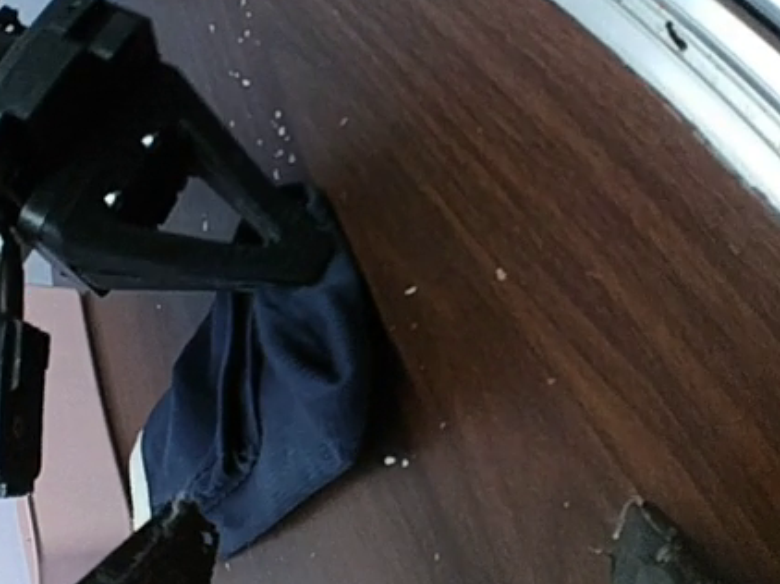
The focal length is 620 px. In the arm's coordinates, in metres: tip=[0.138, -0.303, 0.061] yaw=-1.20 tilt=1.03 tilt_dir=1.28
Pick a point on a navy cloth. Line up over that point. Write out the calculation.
Navy cloth: at (261, 422)
Spot straight below the gripper: (587, 485)
Gap right in the picture ~ -0.132 m
Gap up in the picture ~ -0.006 m (as if seen from straight overhead; perspective puts the point's pixel above the landing spot)
Picture right, in the arm's axes = (cos(yaw), sin(yaw)) = (cos(-1.20), sin(-1.20)) = (0.362, -0.932)
Picture up, in the arm's axes = (-sin(yaw), cos(yaw)) = (0.932, 0.362)
Move = gap right * picture right + gap up * picture up = -0.132 * (0.362, -0.932) + (-0.006) * (0.932, 0.362) = (-0.053, 0.121) m
New position = tip + move = (0.138, -0.303) + (-0.053, 0.121) = (0.085, -0.182) m
Length of the move = sqrt((-0.053)**2 + 0.121**2) = 0.132 m
Already lined up (within 0.02 m)? 0.132 >= 0.02, so no
